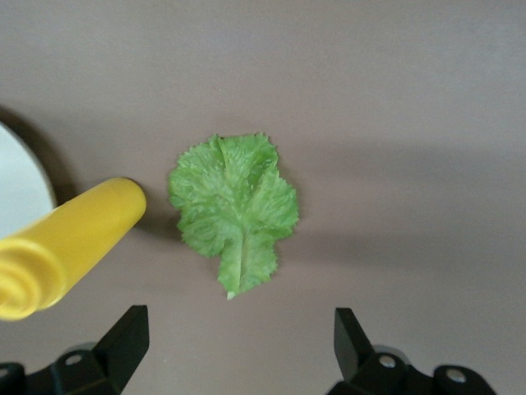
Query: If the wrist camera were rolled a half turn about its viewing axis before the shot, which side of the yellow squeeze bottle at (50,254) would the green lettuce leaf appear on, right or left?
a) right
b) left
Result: b) left
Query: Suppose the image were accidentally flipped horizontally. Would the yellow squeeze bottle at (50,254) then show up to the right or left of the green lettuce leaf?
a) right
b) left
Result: a) right
